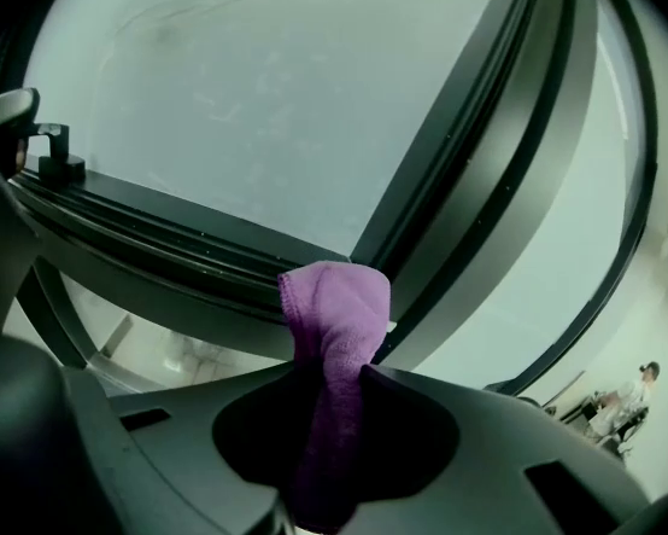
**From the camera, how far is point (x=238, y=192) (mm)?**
167

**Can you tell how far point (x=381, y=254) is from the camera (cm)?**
15

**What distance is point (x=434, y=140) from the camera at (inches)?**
5

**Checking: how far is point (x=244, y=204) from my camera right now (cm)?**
17

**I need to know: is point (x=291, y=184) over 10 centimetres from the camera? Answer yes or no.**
Yes.

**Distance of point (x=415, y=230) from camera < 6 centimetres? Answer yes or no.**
No.

